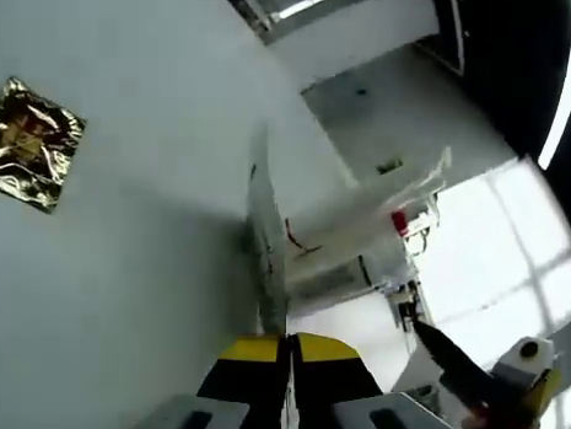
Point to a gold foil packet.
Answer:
(20, 141)

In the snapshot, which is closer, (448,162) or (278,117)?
(448,162)

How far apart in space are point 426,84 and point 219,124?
328.0 centimetres

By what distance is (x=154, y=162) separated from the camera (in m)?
0.156

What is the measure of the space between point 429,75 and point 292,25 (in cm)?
178.6

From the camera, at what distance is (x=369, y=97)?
9.373 ft

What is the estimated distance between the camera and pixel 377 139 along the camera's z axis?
2.635m

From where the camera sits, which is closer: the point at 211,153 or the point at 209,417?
the point at 209,417

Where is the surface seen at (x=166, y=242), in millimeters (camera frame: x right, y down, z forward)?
(-70, 16, 141)

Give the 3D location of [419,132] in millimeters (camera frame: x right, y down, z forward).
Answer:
(1431, -890, 2427)

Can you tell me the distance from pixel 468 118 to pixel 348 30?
5.218ft

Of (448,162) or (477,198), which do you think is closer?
(448,162)

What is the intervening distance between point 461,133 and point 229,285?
290.2 cm

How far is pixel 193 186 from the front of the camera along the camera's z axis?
0.186 meters

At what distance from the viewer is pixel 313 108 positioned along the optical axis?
10.451ft

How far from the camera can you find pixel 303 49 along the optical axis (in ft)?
7.589

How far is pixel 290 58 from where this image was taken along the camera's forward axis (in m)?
2.388

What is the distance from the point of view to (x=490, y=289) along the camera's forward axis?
5.321ft
